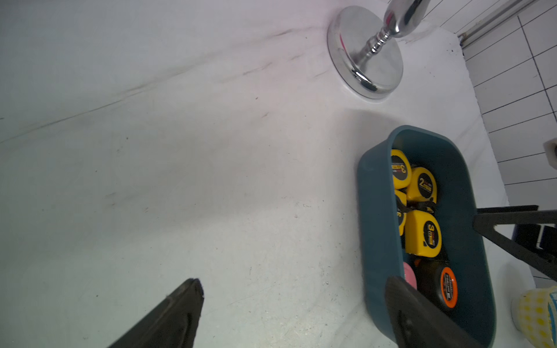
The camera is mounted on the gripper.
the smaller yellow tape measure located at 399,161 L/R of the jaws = right
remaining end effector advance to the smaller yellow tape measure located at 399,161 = 18.2 centimeters
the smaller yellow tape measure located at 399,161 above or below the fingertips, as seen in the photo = above
